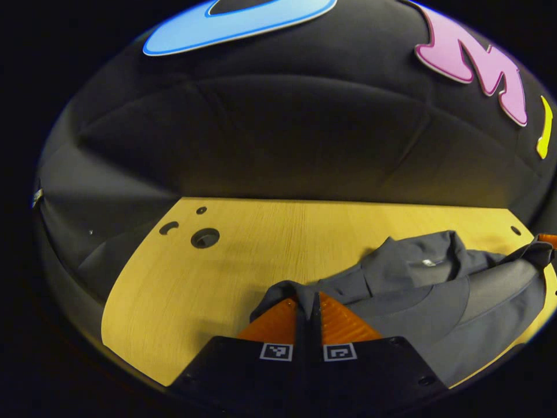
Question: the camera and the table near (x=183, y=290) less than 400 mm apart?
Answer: yes

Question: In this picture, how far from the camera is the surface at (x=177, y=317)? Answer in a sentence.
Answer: The surface at (x=177, y=317) sits 175 mm from the camera.

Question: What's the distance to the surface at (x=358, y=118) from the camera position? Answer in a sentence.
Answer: The surface at (x=358, y=118) has a depth from the camera of 217 mm.

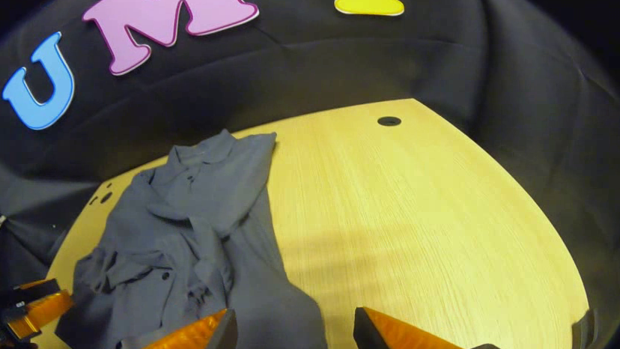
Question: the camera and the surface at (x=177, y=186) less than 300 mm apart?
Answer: no

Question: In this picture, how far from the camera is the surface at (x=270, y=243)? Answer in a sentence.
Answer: The surface at (x=270, y=243) sits 291 mm from the camera.

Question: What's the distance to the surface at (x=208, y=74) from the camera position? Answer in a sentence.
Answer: The surface at (x=208, y=74) has a depth from the camera of 479 mm.

